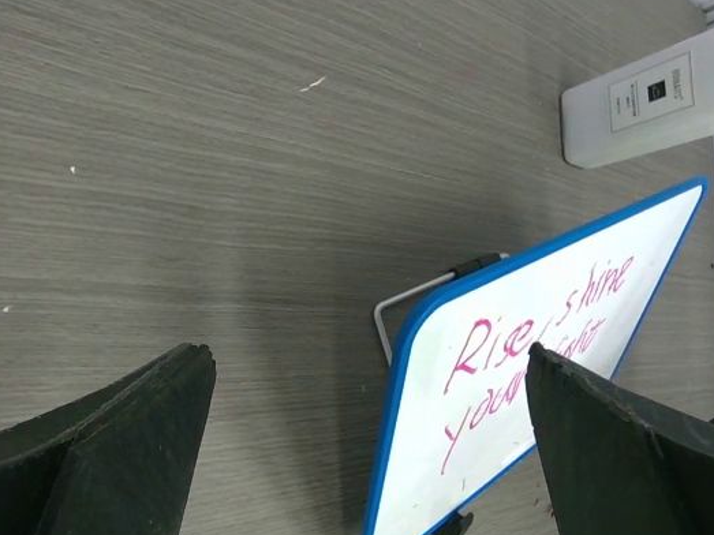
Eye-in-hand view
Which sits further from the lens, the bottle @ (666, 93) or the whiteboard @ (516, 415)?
bottle
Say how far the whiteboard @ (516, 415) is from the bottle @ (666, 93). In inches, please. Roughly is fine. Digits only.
12
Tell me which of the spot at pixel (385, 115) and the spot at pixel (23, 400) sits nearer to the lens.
spot at pixel (23, 400)
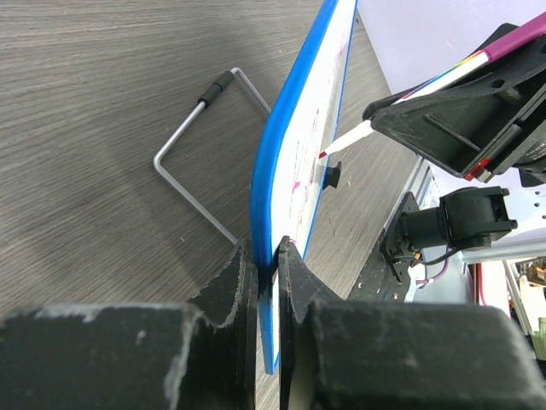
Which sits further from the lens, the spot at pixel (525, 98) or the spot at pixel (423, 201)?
spot at pixel (423, 201)
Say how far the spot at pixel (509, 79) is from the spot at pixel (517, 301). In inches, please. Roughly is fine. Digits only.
46
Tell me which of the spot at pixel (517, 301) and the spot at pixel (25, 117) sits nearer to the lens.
spot at pixel (25, 117)
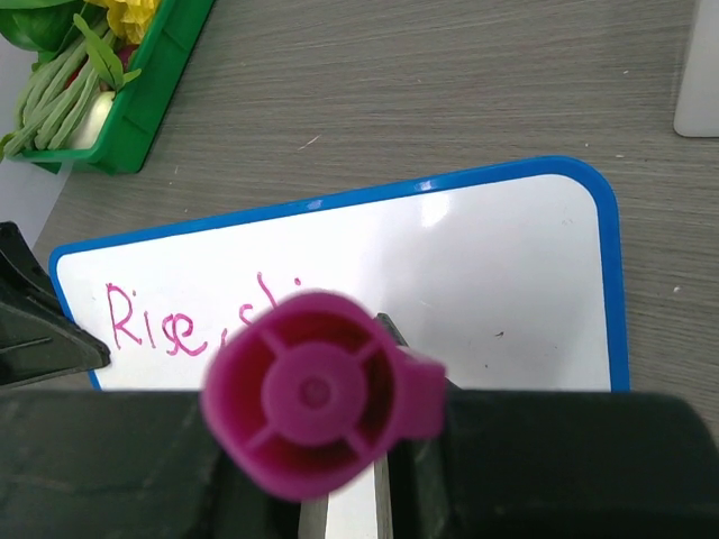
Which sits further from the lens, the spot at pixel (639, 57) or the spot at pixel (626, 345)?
spot at pixel (639, 57)
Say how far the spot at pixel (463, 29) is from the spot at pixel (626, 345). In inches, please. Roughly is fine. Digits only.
12
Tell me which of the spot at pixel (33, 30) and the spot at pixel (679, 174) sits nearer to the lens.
spot at pixel (679, 174)
